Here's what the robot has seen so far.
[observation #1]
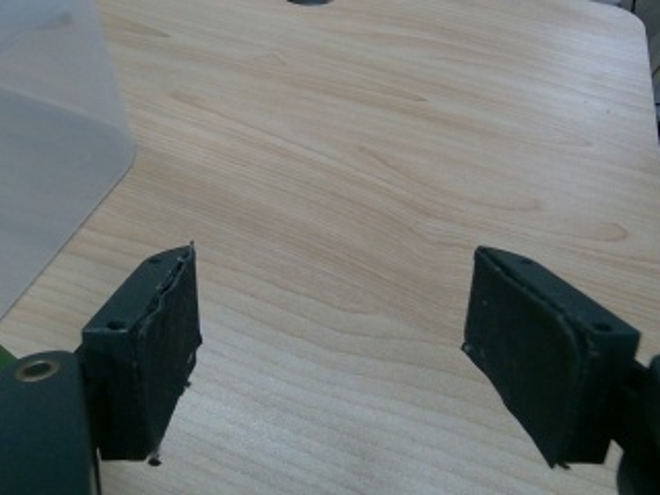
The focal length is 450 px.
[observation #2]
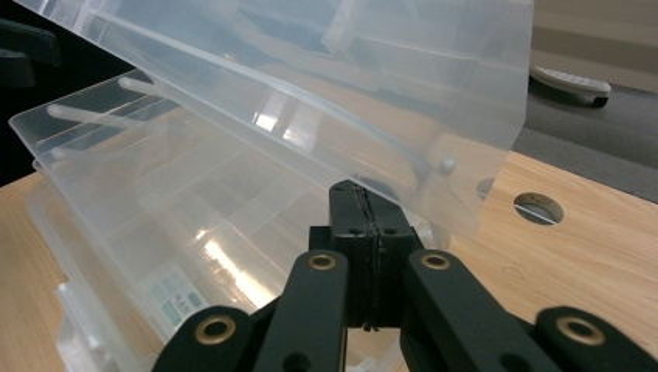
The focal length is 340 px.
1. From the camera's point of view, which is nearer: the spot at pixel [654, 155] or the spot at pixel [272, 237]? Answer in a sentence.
The spot at pixel [272, 237] is closest.
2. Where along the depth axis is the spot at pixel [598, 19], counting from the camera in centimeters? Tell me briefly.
103.2 cm or so.
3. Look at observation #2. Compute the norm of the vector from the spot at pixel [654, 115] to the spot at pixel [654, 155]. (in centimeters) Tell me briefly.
Approximately 32.0 cm.
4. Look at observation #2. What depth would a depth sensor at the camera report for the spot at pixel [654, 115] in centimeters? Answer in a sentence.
The depth is 146.9 cm.
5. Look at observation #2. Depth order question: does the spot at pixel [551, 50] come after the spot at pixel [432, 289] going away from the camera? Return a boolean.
True
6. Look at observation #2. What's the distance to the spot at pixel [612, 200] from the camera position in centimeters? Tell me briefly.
About 37.7 cm from the camera.
